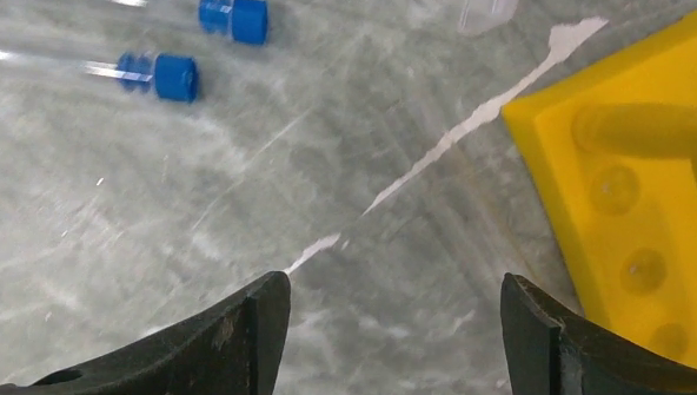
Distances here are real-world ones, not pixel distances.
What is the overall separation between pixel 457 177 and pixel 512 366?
0.219 feet

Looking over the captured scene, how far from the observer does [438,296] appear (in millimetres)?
176

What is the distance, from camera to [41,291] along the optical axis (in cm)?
16.8

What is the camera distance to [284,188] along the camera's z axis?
0.545 ft

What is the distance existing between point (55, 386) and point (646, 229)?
16.5 cm

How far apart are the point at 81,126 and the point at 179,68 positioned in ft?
0.119

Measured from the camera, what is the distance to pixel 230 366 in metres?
0.103

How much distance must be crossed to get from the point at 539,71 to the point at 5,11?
0.156m

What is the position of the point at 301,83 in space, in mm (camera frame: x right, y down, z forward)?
(-14, -35, 161)

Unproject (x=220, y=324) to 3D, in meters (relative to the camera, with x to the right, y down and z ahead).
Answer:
(-0.025, 0.025, 0.102)

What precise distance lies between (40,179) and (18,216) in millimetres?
13

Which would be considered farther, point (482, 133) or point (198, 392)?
point (482, 133)

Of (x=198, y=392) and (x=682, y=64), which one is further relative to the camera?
(x=682, y=64)

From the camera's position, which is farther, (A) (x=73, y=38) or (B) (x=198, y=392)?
(A) (x=73, y=38)

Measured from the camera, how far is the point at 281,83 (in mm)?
160

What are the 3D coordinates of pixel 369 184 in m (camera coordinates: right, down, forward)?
(0.007, -0.004, 0.167)

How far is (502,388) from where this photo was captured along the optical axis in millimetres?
184

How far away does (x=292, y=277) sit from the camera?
171 millimetres

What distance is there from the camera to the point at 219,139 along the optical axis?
162 millimetres

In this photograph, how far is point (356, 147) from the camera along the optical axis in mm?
165
